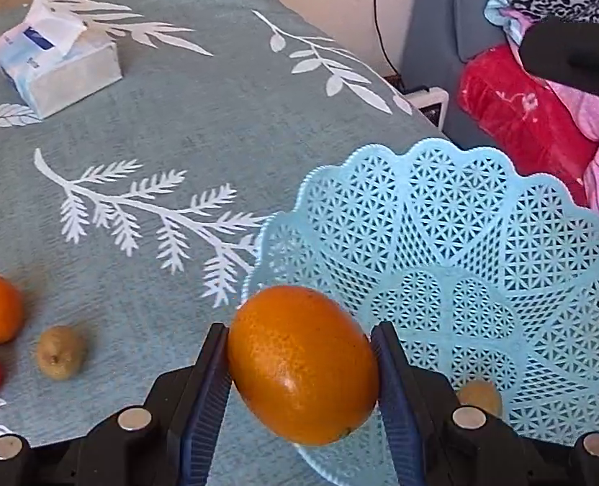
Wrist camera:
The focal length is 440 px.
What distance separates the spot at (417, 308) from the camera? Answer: 25.3 centimeters
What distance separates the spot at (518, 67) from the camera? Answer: 123.4 centimeters
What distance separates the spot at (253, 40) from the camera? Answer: 44.1 centimeters
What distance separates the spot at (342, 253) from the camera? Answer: 26.0 centimeters
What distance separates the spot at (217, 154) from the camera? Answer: 32.9 centimeters
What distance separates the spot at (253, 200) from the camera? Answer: 30.4 centimeters
